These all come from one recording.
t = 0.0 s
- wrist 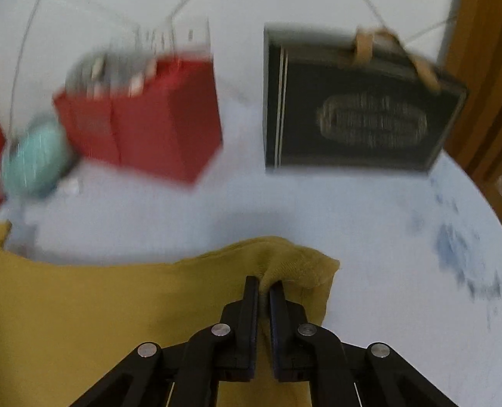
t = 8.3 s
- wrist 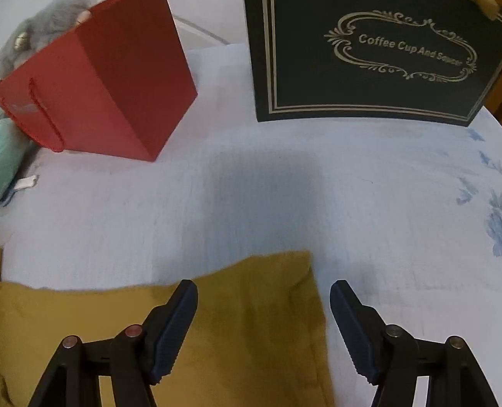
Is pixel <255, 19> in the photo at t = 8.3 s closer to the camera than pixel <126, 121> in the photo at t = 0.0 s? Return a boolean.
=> True
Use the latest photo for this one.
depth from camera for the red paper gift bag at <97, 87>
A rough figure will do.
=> 12 centimetres.
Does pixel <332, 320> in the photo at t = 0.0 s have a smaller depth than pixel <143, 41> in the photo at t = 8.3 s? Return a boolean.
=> False
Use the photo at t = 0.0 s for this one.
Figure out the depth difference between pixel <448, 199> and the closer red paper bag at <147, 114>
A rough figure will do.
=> 6 centimetres.
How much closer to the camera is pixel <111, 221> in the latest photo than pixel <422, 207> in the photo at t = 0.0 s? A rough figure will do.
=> 10 centimetres.
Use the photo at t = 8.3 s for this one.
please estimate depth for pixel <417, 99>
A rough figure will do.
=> 18 centimetres.
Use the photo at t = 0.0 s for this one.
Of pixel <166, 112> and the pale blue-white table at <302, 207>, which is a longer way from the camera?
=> The pale blue-white table at <302, 207>.
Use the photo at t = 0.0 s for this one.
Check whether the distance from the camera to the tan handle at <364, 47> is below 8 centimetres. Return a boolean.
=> False
